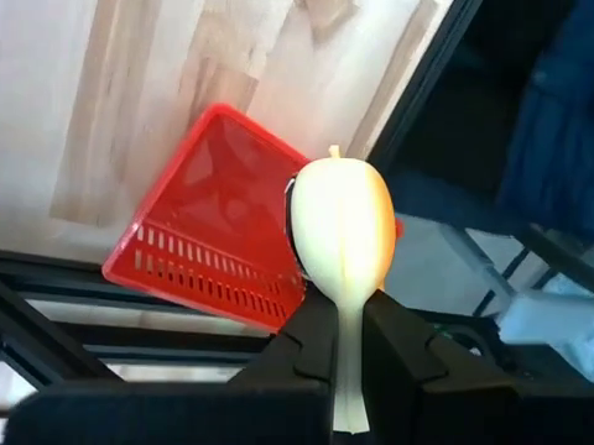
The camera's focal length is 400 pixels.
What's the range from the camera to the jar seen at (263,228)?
This image doesn't seem to have a jar in it.

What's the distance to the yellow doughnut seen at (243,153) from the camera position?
No yellow doughnut in view, so I can't say.

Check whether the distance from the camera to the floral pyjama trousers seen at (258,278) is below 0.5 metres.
I'd need a view that shows the floral pyjama trousers, and this one doesn't.

